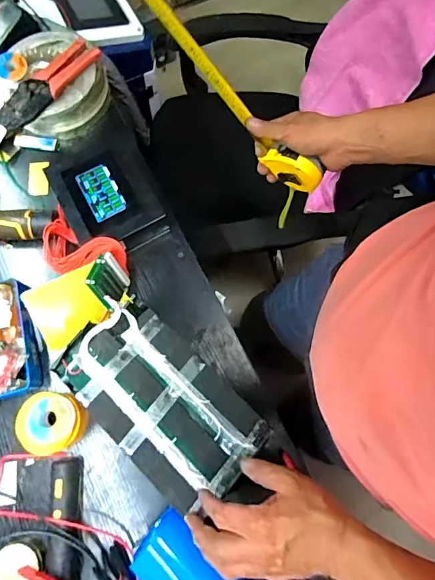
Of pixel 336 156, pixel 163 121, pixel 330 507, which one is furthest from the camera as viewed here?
pixel 163 121

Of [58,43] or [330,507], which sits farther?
[58,43]

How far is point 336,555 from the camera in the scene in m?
0.463

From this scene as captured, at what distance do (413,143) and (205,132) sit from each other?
2.542ft

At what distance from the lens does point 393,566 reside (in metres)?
0.445

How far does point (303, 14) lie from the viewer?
6.089 feet

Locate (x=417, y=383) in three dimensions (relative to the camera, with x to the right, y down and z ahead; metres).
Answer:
(0.139, 0.060, 0.314)

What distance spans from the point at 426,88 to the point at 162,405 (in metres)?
0.731

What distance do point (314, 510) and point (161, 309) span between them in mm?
365

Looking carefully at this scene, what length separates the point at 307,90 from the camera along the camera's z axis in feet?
3.527

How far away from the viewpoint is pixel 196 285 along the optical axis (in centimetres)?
73.8

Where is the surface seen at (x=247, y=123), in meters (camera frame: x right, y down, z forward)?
(0.042, -0.236, 0.562)

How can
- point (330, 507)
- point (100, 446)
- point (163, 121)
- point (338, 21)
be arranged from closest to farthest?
1. point (330, 507)
2. point (100, 446)
3. point (338, 21)
4. point (163, 121)

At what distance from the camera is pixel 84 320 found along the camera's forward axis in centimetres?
71.2

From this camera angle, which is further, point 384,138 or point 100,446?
point 100,446

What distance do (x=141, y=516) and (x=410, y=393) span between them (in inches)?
18.97

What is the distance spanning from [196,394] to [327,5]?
1990 millimetres

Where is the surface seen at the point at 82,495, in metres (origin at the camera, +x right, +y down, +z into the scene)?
(-0.191, 0.278, 0.657)

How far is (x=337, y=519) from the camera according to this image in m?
0.472

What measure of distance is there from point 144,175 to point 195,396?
374 mm

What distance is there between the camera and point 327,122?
525 millimetres

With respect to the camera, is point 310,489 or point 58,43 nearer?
point 310,489

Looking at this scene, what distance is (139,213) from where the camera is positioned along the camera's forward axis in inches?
26.94
